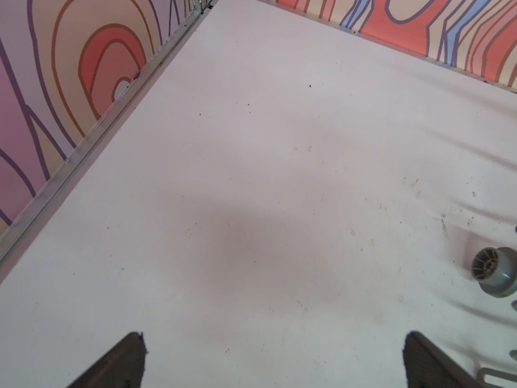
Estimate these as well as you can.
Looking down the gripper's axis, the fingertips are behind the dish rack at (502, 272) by 84 mm.
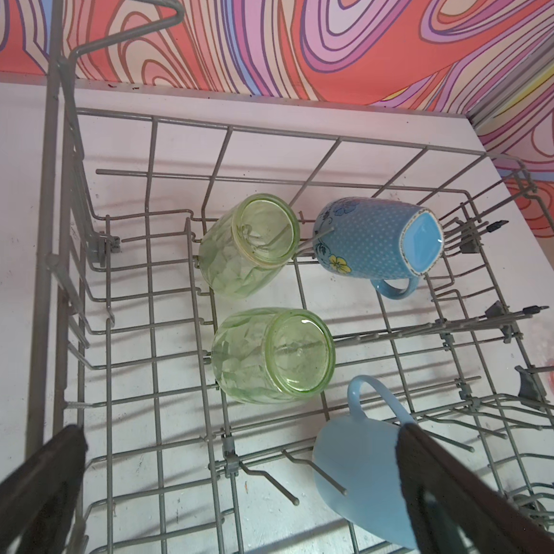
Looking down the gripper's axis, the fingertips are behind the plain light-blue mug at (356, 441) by 117 mm.
